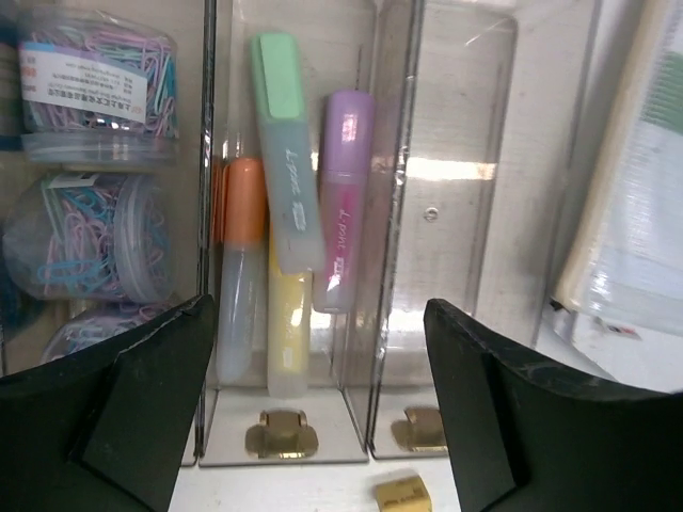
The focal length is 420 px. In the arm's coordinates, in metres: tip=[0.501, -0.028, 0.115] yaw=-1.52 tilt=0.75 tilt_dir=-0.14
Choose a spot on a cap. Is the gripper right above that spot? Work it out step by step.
Cap: pixel (349, 123)
Where the gripper would land: (302, 275)
Error right in the image: about 0.024 m
Error up in the image: about 0.075 m
Image right, in the arm's axes = (cos(yaw), sin(yaw)) = (cos(-1.52), sin(-1.52)) = (0.051, -0.999)
Image up, in the arm's axes = (-sin(yaw), cos(yaw)) = (0.999, 0.051)
Move = error right * image right + error up * image up = 0.024 * (0.051, -0.999) + 0.075 * (0.999, 0.051) = (0.076, -0.020) m
New position = tip + move = (0.501, -0.028) + (0.076, -0.020) = (0.577, -0.048) m
Distance to move = sqrt(0.076^2 + (-0.020)^2) = 0.079 m
Lined up (within 0.02 m)? 0.079 >= 0.02, so no
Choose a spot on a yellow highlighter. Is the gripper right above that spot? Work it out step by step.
Yellow highlighter: pixel (290, 290)
Where the gripper would land: (302, 275)
Error right in the image: about -0.006 m
Error up in the image: about -0.011 m
Image right, in the arm's axes = (cos(yaw), sin(yaw)) = (cos(-1.52), sin(-1.52)) = (0.051, -0.999)
Image up, in the arm's axes = (-sin(yaw), cos(yaw)) = (0.999, 0.051)
Move = error right * image right + error up * image up = -0.006 * (0.051, -0.999) + (-0.011) * (0.999, 0.051) = (-0.011, 0.005) m
New position = tip + move = (0.501, -0.028) + (-0.011, 0.005) = (0.490, -0.023) m
Distance to move = sqrt((-0.011)^2 + 0.005^2) = 0.012 m
Lined up (within 0.02 m)? 0.012 < 0.02, so yes
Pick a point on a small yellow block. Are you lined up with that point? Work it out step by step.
Small yellow block: pixel (403, 495)
Where the gripper would land: (302, 275)
Error right in the image: about 0.066 m
Error up in the image: about -0.153 m
Image right, in the arm's axes = (cos(yaw), sin(yaw)) = (cos(-1.52), sin(-1.52)) = (0.051, -0.999)
Image up, in the arm's axes = (-sin(yaw), cos(yaw)) = (0.999, 0.051)
Move = error right * image right + error up * image up = 0.066 * (0.051, -0.999) + (-0.153) * (0.999, 0.051) = (-0.149, -0.074) m
New position = tip + move = (0.501, -0.028) + (-0.149, -0.074) = (0.352, -0.102) m
Distance to move = sqrt((-0.149)^2 + (-0.074)^2) = 0.166 m
Lined up (within 0.02 m)? 0.166 >= 0.02, so no
